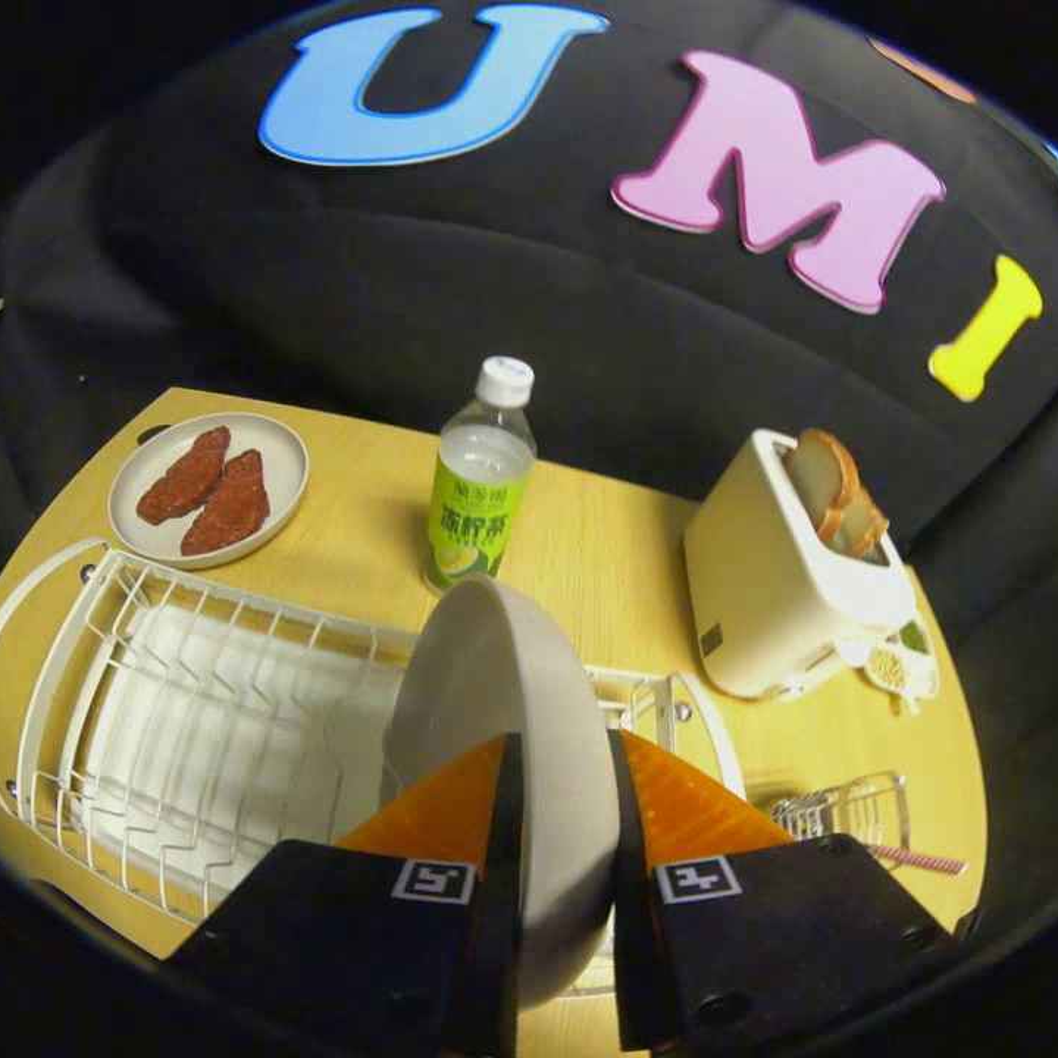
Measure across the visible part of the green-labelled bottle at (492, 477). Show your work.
Physical size ≈ 5.4 cm
Opposite edges: (435, 468), (528, 483)
Apparent size = √((528 - 435)² + (483 - 468)²) = 94 px
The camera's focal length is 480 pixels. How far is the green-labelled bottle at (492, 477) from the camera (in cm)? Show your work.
Distance = focal length × physical size / apparent size = 480 × 5.4 / 94 = 27.6 cm
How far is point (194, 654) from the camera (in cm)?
23.8
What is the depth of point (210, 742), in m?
0.21
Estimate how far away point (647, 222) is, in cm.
35.9
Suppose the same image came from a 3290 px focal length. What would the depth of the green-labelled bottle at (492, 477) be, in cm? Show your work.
Distance = focal length × physical size / apparent size = 3290 × 5.4 / 94 = 189.0 cm
